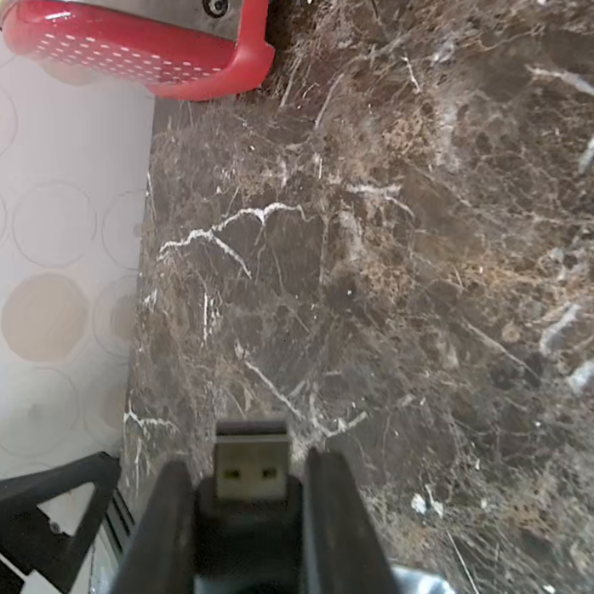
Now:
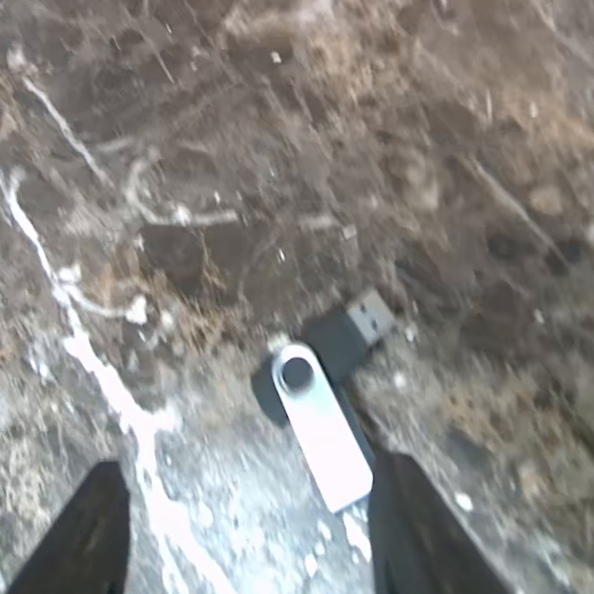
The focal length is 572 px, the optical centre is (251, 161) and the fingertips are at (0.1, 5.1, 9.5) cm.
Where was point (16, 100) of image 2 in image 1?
[246, 378]
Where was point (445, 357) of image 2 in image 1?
[500, 476]
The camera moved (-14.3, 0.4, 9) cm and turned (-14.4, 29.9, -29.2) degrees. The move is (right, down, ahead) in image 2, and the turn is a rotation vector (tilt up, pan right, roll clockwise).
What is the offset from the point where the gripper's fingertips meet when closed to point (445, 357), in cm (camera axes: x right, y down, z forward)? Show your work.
Same point in image 1: (500, 476)
Lens distortion: small
Corrected for the turn = (500, 476) rotated by (14.4, -29.9, 29.2) degrees = (62, 306)
Disparity in x = 62 - 445 = -383 px
Pixels from centre = 62 - 251 = -189 px
Depth = (focal length * move right - pixels from centre * move ahead) / disparity = (572 * (-14.3) - (-189) * 9) / (-383) = (-8179.6 - (-1701)) / (-383) = -6478.6 / (-383) = 16.9 cm
Right of the camera ≈ 5.7 cm
Down from the camera ≈ 5.4 cm
Offset = (right, down, depth) - fingertips = (5.7, 5.4, 16.9) - (0.1, 5.1, 9.5) = (5.6, 0.3, 7.4) cm
Between the fingers? no
